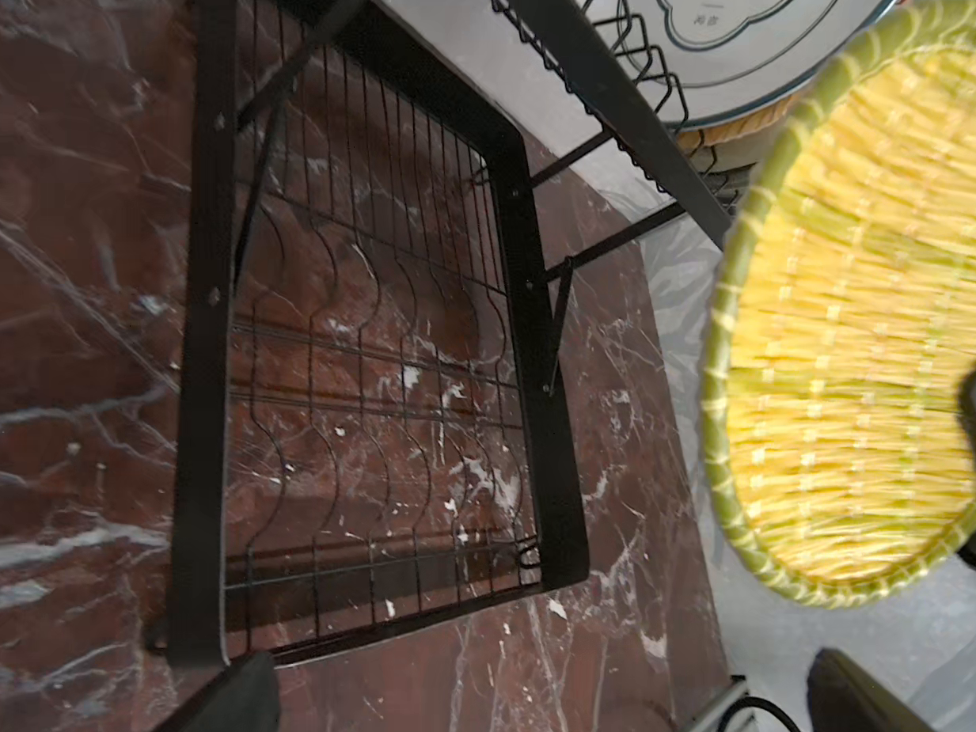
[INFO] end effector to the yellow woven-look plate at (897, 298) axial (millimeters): 105
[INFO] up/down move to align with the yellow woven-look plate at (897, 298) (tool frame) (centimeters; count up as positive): 3.0
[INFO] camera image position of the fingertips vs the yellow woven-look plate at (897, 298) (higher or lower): lower
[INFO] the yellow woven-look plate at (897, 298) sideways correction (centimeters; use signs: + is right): 11.7
